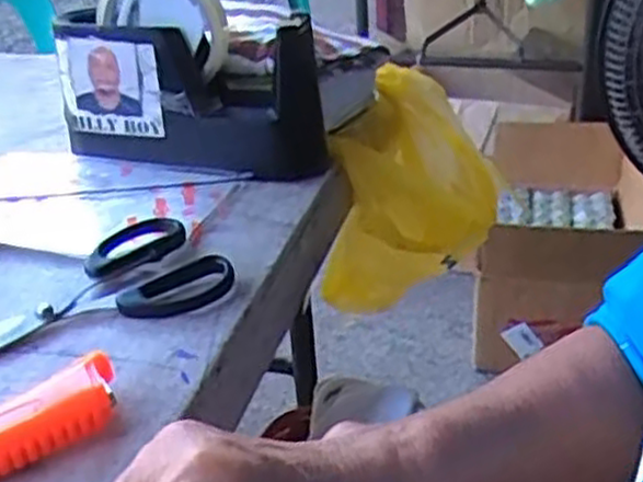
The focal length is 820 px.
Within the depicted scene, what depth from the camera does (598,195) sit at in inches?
64.34

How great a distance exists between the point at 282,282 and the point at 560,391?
0.18m

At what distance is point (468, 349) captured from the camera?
1577 millimetres

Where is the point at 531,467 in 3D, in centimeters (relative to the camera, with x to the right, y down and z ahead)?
(8.4, 9.1, 32.7)

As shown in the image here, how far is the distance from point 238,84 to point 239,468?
15.81 inches

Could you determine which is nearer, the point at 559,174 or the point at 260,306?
the point at 260,306

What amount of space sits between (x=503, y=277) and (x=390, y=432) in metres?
1.11

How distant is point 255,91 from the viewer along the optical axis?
0.59m

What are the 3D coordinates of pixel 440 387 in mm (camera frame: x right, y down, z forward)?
(219, 268, 1495)

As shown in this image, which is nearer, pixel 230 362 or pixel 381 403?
pixel 230 362

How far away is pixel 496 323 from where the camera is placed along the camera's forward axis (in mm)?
1447

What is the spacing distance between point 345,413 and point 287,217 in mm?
127

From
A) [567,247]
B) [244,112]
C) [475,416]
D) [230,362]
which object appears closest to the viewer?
[475,416]

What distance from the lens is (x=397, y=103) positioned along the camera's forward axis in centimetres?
70.2

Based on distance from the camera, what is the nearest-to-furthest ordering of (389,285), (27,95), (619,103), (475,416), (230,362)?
(475,416) < (230,362) < (389,285) < (27,95) < (619,103)

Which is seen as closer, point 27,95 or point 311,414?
point 311,414

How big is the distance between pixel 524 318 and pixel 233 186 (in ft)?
3.26

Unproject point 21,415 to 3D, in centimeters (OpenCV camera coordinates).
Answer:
(-12.0, 7.0, 32.7)

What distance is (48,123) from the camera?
2.261 ft

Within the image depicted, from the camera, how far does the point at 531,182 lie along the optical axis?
1.64 metres

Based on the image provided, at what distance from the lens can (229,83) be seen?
58.5cm

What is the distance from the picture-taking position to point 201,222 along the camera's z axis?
50.2 cm

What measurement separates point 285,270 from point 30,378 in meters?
0.16
